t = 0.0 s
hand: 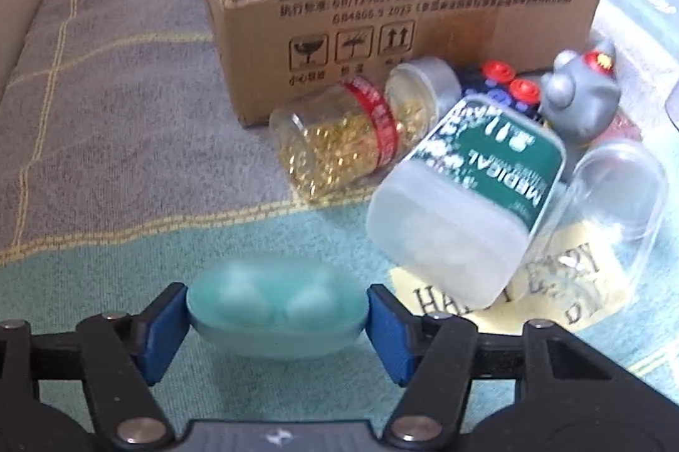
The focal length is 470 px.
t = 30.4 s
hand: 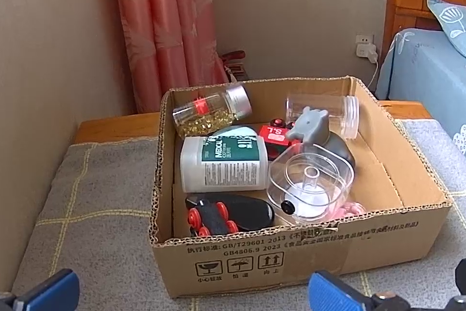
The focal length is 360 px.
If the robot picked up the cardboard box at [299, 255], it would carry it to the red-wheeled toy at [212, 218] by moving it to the left in the frame.
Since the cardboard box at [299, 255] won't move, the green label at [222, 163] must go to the right in the image to meet it.
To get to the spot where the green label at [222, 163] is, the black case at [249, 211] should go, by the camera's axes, 2.5cm left, 4.5cm up and 0.3cm forward.
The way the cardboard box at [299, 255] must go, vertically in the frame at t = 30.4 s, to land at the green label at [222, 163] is up.
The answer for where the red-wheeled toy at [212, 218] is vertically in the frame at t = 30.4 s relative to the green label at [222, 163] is down.
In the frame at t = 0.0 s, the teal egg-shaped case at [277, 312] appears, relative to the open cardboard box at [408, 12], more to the left.
